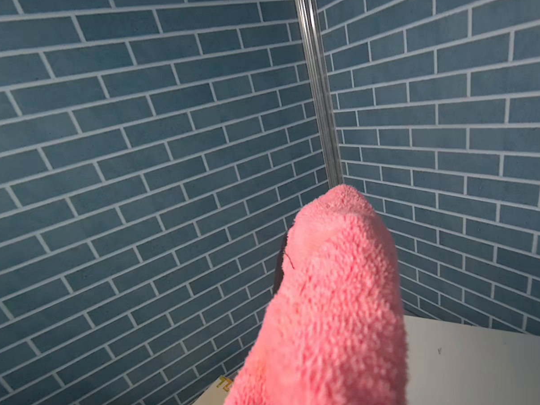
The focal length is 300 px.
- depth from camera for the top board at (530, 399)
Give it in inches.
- Looks like 7.7 in.
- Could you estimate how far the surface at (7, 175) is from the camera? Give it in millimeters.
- 564 mm from the camera.
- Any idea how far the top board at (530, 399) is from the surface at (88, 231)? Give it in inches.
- Straight line: 27.4 in.
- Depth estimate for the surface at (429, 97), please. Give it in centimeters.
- The depth is 55.1 cm.
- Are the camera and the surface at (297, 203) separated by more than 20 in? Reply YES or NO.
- YES
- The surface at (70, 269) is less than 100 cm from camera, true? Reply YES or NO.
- YES
